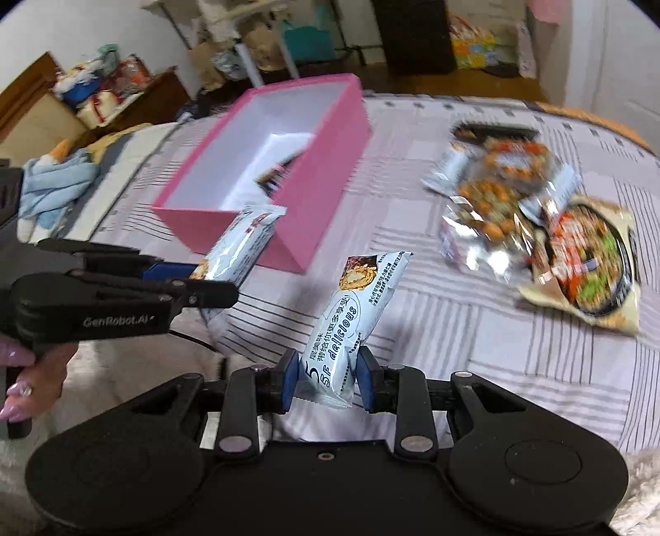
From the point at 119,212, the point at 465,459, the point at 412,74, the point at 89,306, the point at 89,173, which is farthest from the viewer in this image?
the point at 412,74

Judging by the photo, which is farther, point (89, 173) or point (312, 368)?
point (89, 173)

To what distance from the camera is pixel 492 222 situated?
0.274 meters

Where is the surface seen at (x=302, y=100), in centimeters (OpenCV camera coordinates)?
(-3.8, -31.0, 44.8)

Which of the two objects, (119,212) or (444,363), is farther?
(119,212)

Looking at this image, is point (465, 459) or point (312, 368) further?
point (312, 368)

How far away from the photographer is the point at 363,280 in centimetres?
15.4

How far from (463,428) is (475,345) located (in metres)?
0.219

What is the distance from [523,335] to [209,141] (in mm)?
486

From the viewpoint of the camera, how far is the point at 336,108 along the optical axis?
33.3 cm

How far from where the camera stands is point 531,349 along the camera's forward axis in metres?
0.241

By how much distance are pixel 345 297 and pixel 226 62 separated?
1848mm

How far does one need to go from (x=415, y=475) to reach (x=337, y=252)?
320 millimetres

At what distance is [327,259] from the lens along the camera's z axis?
1.179 feet

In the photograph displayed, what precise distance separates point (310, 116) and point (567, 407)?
545mm

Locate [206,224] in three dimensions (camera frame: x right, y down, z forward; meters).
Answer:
(-0.135, -0.071, 0.330)

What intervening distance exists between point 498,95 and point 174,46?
1.866m

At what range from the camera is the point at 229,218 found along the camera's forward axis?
11.65 inches

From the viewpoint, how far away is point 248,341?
0.337 m

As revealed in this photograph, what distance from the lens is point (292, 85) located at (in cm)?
42.6

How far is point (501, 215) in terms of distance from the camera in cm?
27.1

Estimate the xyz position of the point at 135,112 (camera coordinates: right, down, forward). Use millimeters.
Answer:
(-806, -743, 979)

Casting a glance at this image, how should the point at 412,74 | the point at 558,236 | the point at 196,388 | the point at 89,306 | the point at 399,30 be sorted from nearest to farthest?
1. the point at 196,388
2. the point at 89,306
3. the point at 558,236
4. the point at 399,30
5. the point at 412,74
